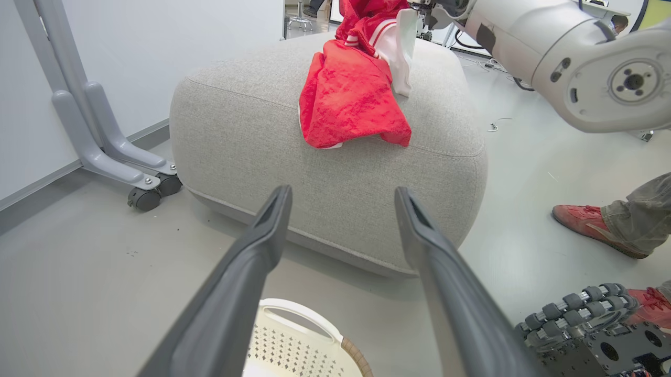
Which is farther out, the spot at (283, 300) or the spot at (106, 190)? spot at (106, 190)
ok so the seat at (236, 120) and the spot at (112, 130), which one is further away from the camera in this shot spot at (112, 130)
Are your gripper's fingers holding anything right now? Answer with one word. No
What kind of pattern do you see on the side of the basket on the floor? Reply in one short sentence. It has rows of small holes.
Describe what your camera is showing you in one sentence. A red and white garment is draped over a grey upholstered ottoman, with a pale basket on the floor below, a white robot arm at the upper right, and someone's red shoes at the right edge.
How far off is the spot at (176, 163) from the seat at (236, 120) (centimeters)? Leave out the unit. 18.6
